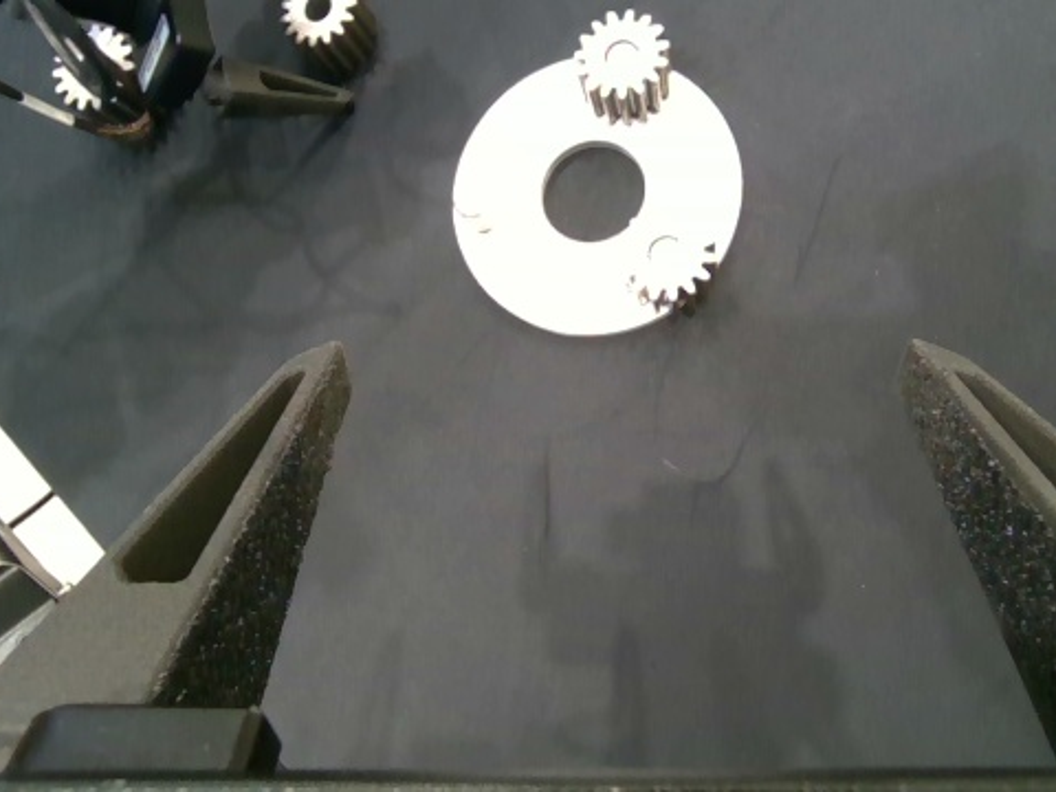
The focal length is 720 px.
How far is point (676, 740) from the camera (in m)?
0.312
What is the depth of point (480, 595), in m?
0.335
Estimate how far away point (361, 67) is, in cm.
37.7
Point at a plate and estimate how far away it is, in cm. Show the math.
Location: (504, 221)
Edges: (457, 185), (739, 218)
Apparent span = √((739 - 457)² + (218 - 185)²) = 284 px
Real span ≈ 13.5 cm
Distance from the camera = focal length · real span / apparent span = 720 · 13.5 / 284 = 34.2 cm
